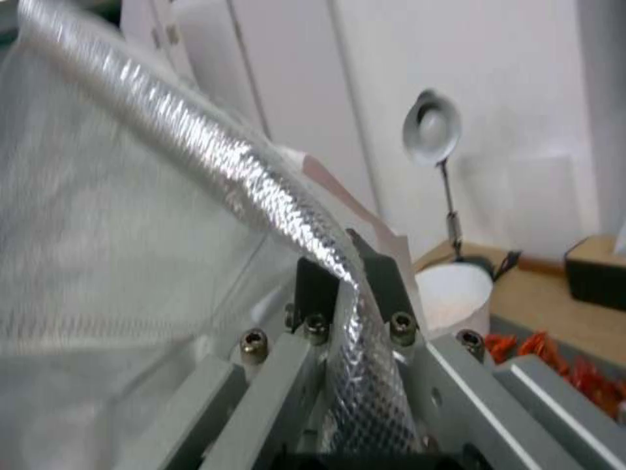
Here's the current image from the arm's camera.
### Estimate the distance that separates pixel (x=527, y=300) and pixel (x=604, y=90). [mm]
Looks like 371 mm.

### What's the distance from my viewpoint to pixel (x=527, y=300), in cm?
About 76.0 cm from the camera.

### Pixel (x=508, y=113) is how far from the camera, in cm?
77.5 cm from the camera.

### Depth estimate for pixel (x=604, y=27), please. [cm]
I'd say 61.6 cm.

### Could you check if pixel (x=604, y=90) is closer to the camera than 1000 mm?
Yes.

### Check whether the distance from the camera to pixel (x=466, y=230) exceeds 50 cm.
Yes.

